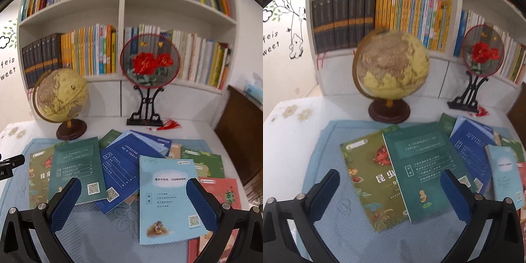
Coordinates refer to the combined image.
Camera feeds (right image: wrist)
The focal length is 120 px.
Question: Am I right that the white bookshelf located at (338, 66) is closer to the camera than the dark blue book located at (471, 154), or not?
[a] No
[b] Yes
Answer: a

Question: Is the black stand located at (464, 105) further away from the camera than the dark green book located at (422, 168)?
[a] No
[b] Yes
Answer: b

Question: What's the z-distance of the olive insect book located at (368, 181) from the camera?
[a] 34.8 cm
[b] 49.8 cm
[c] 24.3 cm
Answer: c

